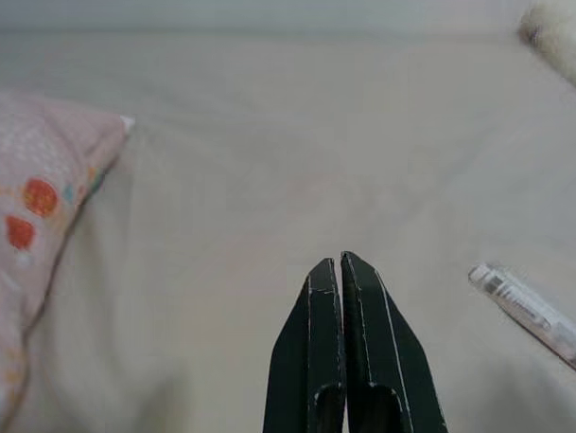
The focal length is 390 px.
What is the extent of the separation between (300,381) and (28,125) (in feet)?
1.384

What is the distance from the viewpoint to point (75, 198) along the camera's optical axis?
0.397 meters

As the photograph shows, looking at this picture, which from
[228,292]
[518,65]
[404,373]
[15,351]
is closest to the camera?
[404,373]

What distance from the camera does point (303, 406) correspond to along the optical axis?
0.064 meters

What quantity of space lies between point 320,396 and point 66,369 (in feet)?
1.042

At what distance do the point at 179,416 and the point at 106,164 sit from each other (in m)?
0.320

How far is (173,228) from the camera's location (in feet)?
1.394

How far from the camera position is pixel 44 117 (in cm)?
40.4

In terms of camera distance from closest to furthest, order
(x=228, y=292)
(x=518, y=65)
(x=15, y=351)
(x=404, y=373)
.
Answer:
1. (x=404, y=373)
2. (x=15, y=351)
3. (x=228, y=292)
4. (x=518, y=65)

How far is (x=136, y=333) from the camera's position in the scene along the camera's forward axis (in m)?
0.334

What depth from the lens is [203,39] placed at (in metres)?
0.824

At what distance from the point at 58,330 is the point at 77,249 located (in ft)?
0.304

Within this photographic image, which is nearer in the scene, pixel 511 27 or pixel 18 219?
pixel 18 219

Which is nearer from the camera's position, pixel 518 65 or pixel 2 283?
pixel 2 283

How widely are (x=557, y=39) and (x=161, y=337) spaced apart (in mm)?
918

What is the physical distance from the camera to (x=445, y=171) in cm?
50.8

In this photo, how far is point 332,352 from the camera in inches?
2.87

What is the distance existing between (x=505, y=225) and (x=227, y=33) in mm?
689

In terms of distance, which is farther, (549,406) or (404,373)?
(549,406)

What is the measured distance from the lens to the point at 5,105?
38.5 cm

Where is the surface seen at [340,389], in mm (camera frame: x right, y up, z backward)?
(9, -31, -68)

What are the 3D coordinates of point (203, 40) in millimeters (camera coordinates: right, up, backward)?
(-180, 378, -822)

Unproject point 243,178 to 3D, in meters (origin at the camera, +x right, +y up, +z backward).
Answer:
(-0.056, 0.048, -0.488)
